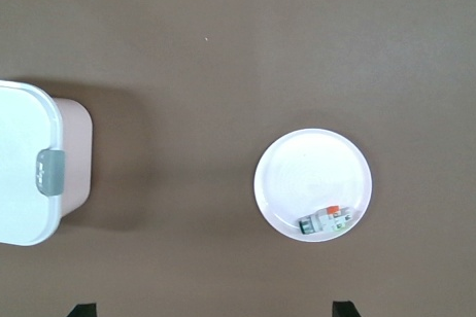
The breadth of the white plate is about 18.6 centimetres.
